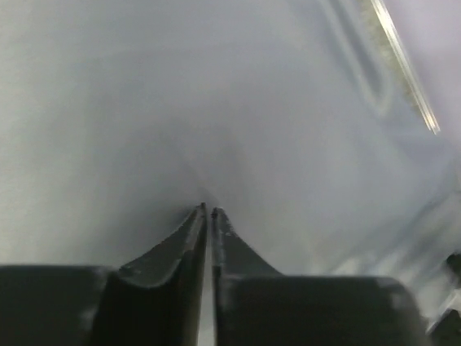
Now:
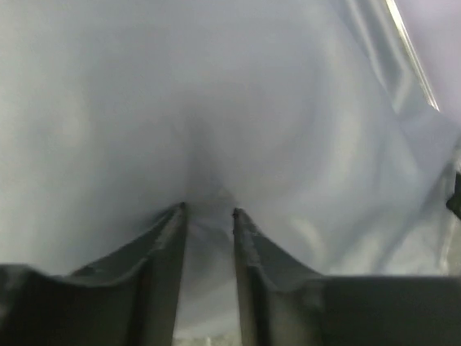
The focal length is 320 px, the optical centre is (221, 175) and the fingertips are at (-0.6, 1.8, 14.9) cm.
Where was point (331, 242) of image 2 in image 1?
[327, 250]
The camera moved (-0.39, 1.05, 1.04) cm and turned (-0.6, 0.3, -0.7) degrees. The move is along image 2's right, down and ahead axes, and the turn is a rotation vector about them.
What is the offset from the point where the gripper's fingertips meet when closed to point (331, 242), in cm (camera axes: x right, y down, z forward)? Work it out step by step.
Match in image 1: (327, 250)
Lens distortion: small
Without the rotation = (327, 250) rotated by (0.6, -0.3, 0.7) degrees = (324, 248)
Shift in x = 324 - 331 = -7 px, too small to triangulate
Depth by eye ≈ 18.2 cm
Right of the camera = (x - centre x) * depth / focal length = (331 - 221) * 18.2 / 320 = 6.3 cm
Down from the camera = (y - centre y) * depth / focal length = (242 - 175) * 18.2 / 320 = 3.8 cm
From the fingertips = (right, down, depth) - fingertips = (6.3, 3.8, 18.2) - (-0.6, 1.8, 14.9) = (6.9, 2.0, 3.3) cm
Between the fingers? no
